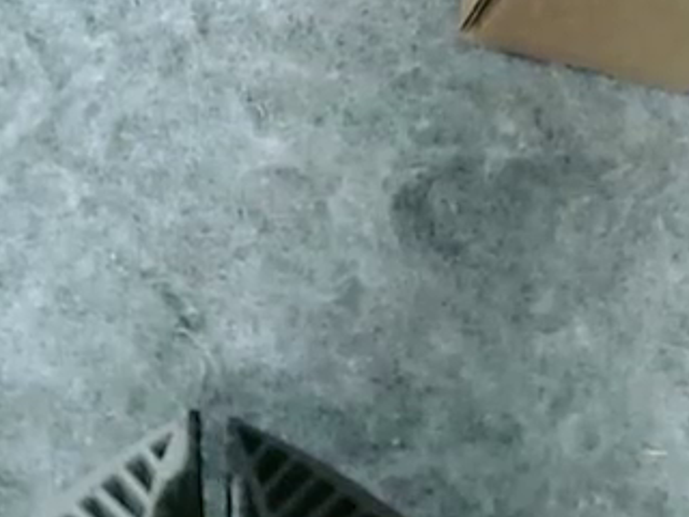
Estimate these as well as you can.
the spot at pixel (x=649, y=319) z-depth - 6 in
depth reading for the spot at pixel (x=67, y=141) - 6 in
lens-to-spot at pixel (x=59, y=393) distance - 5 in
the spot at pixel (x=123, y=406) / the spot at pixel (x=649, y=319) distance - 3 in
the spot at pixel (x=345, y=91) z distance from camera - 6 in
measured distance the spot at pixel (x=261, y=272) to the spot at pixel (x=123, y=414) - 1 in
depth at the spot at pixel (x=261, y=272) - 6 in
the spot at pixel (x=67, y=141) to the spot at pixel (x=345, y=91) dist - 2 in
